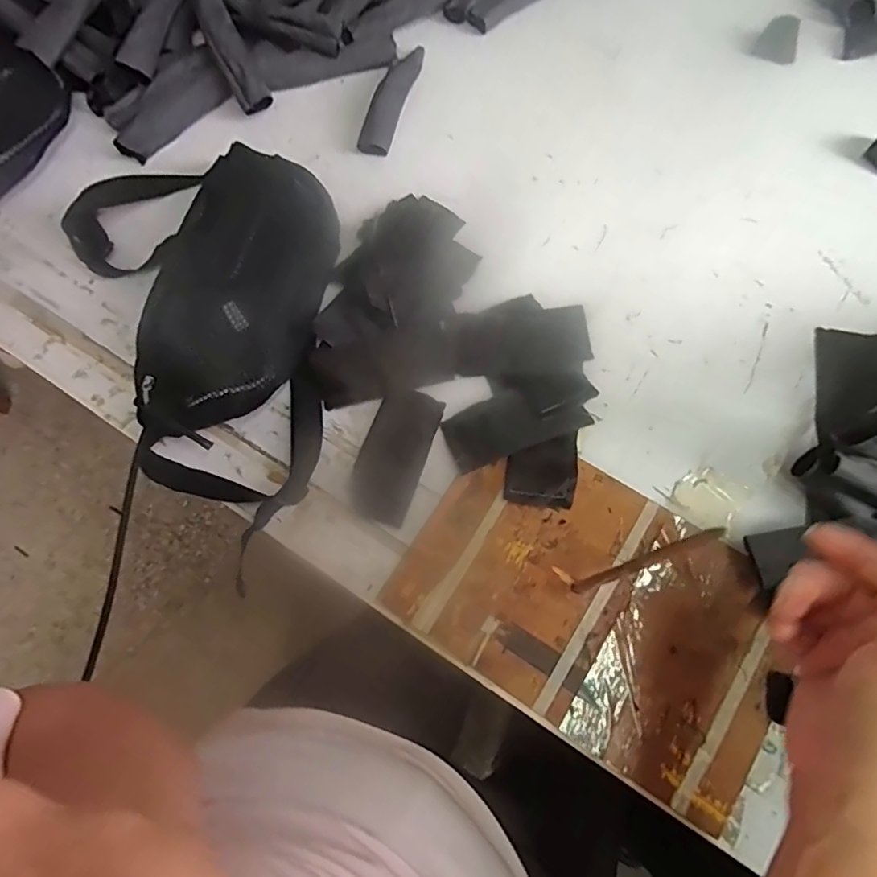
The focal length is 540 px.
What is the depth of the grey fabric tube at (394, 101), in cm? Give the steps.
Edges: (418, 46), (374, 156)
Physical size ~ 12.0 cm
Apparent size = sqrt((418 - 374)**2 + (156 - 46)**2) = 118 px
Depth = focal length * physical size / apparent size = 540 * 12.0 / 118 = 54.9 cm
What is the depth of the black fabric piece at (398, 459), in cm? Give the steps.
Edges: (417, 392), (368, 520)
Physical size ~ 11.3 cm
Apparent size = sqrt((417 - 368)**2 + (520 - 392)**2) = 137 px
Depth = focal length * physical size / apparent size = 540 * 11.3 / 137 = 44.5 cm
